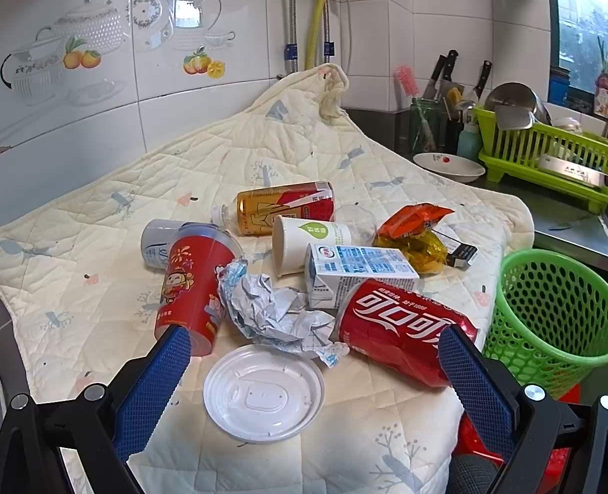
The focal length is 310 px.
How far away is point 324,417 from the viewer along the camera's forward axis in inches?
8.53

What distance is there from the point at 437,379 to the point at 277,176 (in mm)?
452

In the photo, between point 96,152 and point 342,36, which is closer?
point 96,152

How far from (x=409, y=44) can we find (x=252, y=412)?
3.482ft

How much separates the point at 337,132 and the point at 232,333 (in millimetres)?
529

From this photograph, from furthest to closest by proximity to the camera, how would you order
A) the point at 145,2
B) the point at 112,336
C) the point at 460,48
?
the point at 460,48 > the point at 145,2 > the point at 112,336

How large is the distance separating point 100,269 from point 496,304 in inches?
22.14

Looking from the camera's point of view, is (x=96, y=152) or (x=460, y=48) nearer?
(x=96, y=152)

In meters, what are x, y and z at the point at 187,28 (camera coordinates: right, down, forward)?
(-0.216, -0.394, 0.428)

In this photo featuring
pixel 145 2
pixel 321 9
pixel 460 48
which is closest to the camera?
pixel 145 2

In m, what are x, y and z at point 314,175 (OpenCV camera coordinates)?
(0.021, -0.143, 0.611)

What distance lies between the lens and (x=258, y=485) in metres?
0.17

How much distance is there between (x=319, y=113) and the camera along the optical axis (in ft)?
2.09

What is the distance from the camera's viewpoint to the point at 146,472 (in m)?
0.17

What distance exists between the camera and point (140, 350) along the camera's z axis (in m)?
0.27

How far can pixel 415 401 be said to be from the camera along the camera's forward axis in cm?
22.1

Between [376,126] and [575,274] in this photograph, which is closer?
[575,274]

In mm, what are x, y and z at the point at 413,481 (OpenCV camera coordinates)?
(76, 167, 162)

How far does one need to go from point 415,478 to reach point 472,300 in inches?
8.64

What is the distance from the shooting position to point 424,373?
0.21m

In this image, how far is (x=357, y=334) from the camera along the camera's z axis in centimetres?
23.8

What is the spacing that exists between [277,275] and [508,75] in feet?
3.13

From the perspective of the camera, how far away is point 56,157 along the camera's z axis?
0.33 metres
